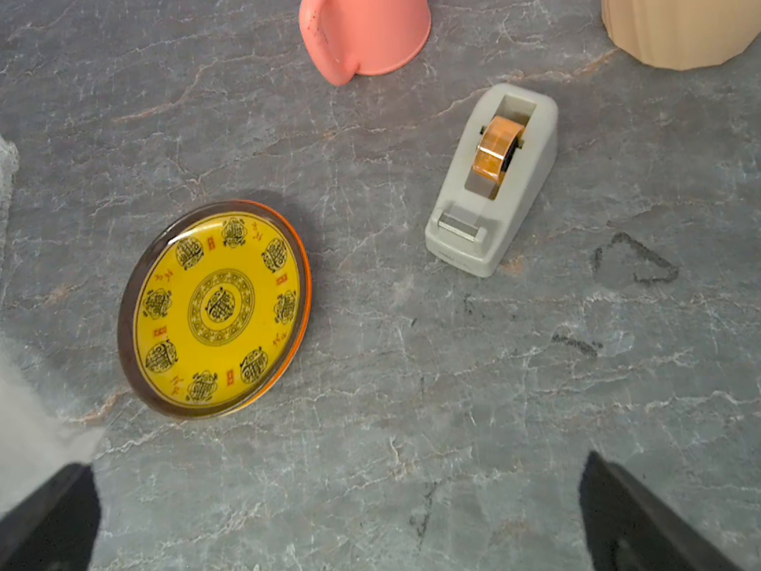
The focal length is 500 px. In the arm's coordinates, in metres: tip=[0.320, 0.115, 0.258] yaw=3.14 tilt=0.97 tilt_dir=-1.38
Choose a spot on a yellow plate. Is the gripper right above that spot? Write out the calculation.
Yellow plate: pixel (214, 308)
Spot straight below the gripper: (439, 498)
Offset right in the picture ≈ -0.153 m
Offset up in the picture ≈ 0.116 m
Picture right, in the arm's axes = (cos(yaw), sin(yaw)) = (cos(3.14), sin(3.14)) = (-1.000, 0.002)
Picture up, in the arm's axes = (-sin(yaw), cos(yaw)) = (-0.002, -1.000)
Move = offset right · picture right + offset up · picture up = -0.153 · (-1.000, 0.002) + 0.116 · (-0.002, -1.000) = (0.153, -0.116) m
Target = tip + move = (0.320, 0.115) + (0.153, -0.116) = (0.473, -0.001) m
Length of the move = √(0.153² + (-0.116)²) = 0.192 m
Lined up (within 0.02 m)? 0.192 ≥ 0.02, so no
